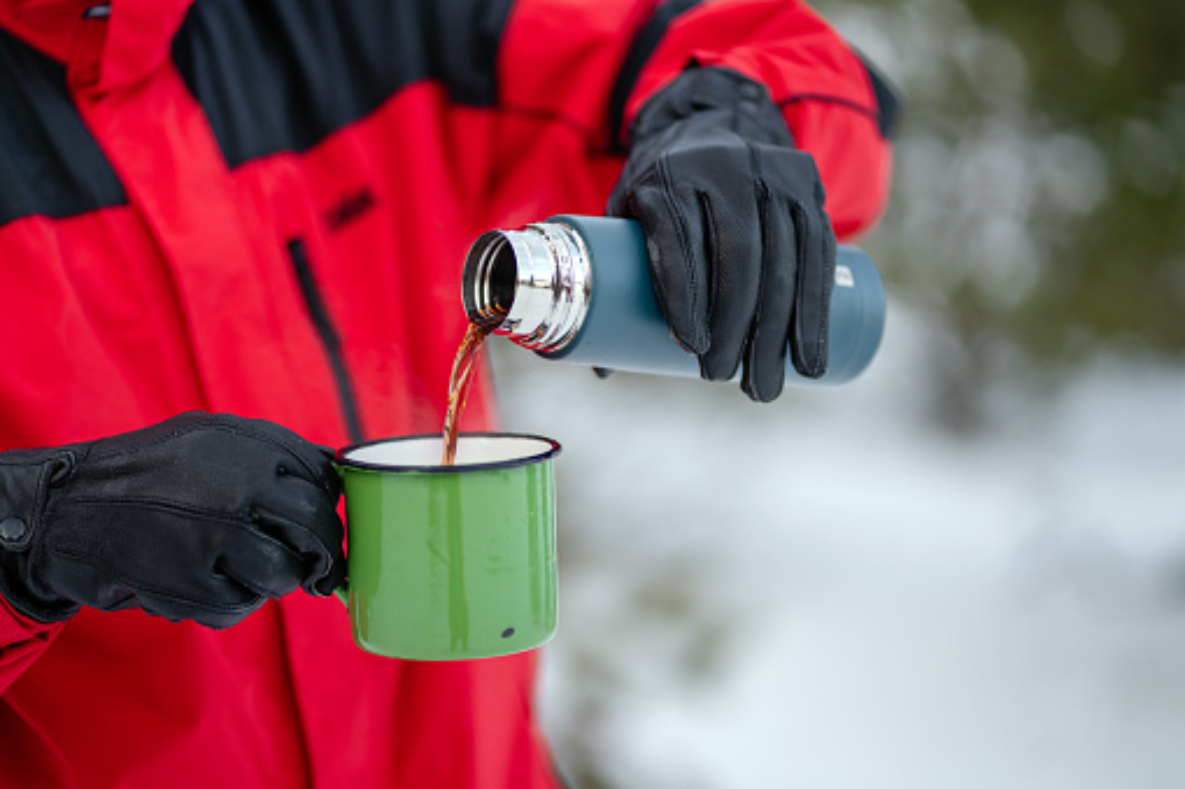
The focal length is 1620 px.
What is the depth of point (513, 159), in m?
0.826
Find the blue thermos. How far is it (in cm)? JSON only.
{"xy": [620, 308], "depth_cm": 65.3}
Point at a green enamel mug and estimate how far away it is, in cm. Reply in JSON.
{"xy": [450, 545], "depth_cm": 58.5}
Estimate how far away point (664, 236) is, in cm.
64.3
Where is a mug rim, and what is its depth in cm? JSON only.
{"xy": [448, 468], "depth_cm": 57.5}
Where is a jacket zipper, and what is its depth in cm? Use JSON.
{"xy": [327, 338], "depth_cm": 73.8}
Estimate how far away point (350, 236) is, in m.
0.770
